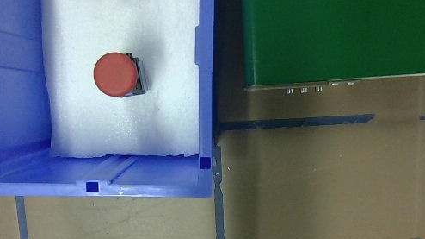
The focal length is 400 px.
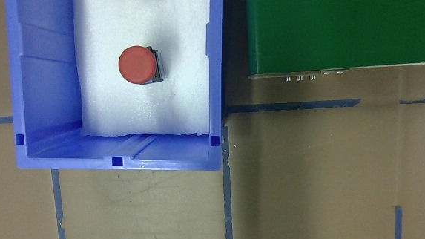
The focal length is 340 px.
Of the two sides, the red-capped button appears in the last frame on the left.
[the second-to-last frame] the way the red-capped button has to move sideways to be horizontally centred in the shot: right.
